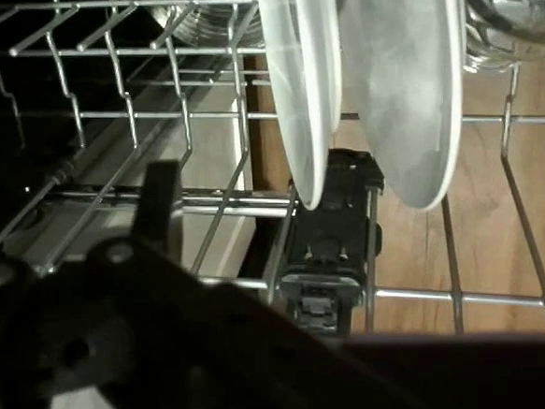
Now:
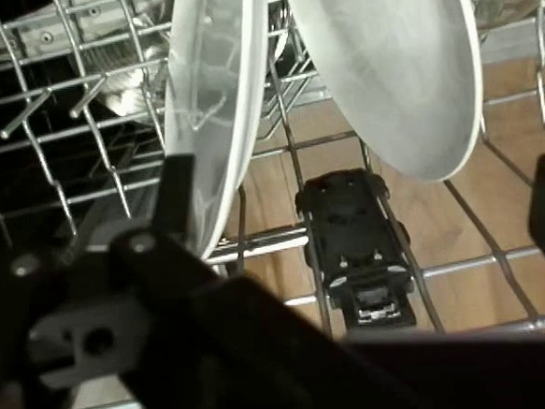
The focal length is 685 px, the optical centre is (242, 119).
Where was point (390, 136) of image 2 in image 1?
[384, 145]
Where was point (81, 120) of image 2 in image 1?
[101, 44]
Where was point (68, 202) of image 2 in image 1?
[82, 117]
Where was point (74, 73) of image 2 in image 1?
out of view
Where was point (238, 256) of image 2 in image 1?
[219, 211]
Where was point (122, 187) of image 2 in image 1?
[133, 114]
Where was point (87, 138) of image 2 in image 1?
[108, 59]
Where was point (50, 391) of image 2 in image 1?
on the gripper
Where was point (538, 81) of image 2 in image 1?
out of view
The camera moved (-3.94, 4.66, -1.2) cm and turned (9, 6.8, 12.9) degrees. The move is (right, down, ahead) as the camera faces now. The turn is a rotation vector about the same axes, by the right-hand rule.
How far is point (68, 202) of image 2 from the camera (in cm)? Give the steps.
Match in image 1: (82, 117)
Lens distortion: small
Corrected for the turn = (82, 117) rotated by (-9, -6.8, -12.9) degrees = (7, 274)
Shift in y = 274 − 202 = 72 px
Pixels from centre = 274 − 119 = 155 px
Depth = (focal length × move down − pixels from centre × move ahead) ÷ shift = (685 × 4.66 − 155 × (-1.2)) ÷ 72 = (3192.1 − (-186)) ÷ 72 = 3378.1 ÷ 72 = 46.9 cm
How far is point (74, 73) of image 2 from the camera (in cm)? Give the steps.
Match in image 1: out of view, so can't triangulate
Depth by eye ≈ 45.7 cm
